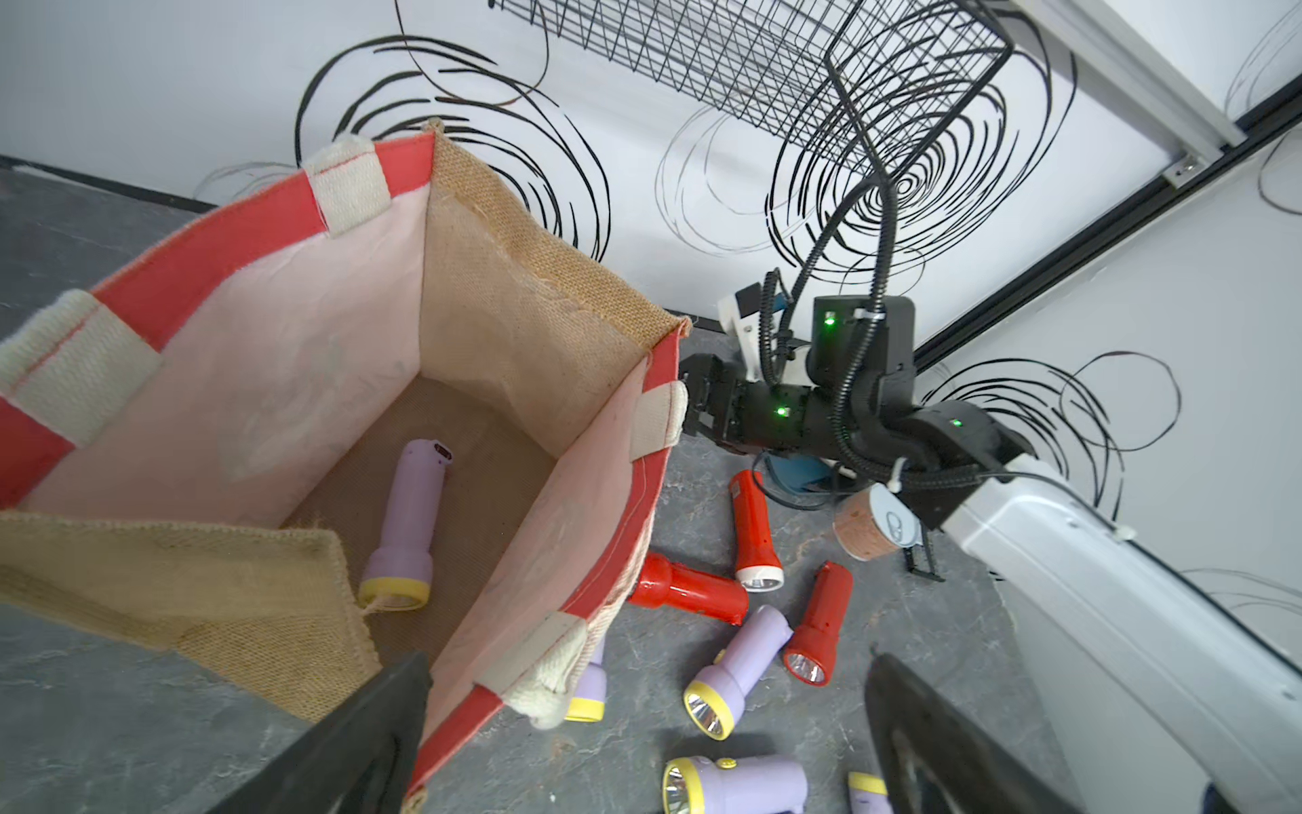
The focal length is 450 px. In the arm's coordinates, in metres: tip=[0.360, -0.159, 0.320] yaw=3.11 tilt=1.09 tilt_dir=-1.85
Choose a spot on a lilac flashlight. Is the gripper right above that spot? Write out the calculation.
Lilac flashlight: at (716, 693)
Spot straight below the gripper: (546, 690)
Error right in the image ≈ 0.190 m
Error up in the image ≈ 0.009 m
Image right, in the arm's axes = (cos(yaw), sin(yaw)) = (cos(3.11), sin(3.11)) = (-1.000, 0.032)
Image up, in the arm's axes = (-sin(yaw), cos(yaw)) = (-0.032, -1.000)
Move = error right × image right + error up × image up = 0.190 × (-1.000, 0.032) + 0.009 × (-0.032, -1.000) = (-0.190, -0.003) m
Target = tip + move = (0.360, -0.159) + (-0.190, -0.003) = (0.170, -0.162) m
Distance to move = √((-0.190)² + (-0.003)²) = 0.190 m
Lined up (within 0.02 m)? 0.190 ≥ 0.02, so no
